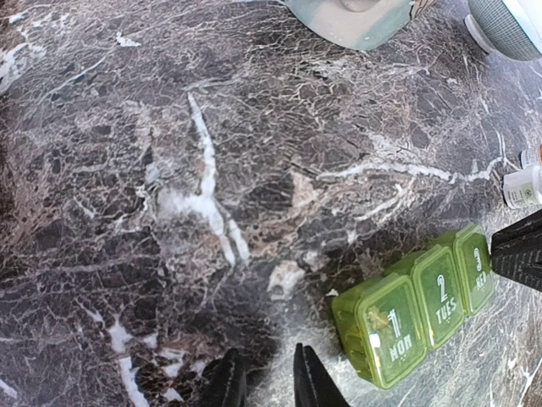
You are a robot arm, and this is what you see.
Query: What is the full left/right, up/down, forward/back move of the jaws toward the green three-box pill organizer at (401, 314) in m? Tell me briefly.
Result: Move 0.049m right, 0.012m up and 0.008m forward.
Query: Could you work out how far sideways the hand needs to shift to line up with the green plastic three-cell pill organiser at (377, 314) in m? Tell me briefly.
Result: 0.037m right or so.
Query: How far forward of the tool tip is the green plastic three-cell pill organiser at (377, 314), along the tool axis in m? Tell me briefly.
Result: 0.006m.
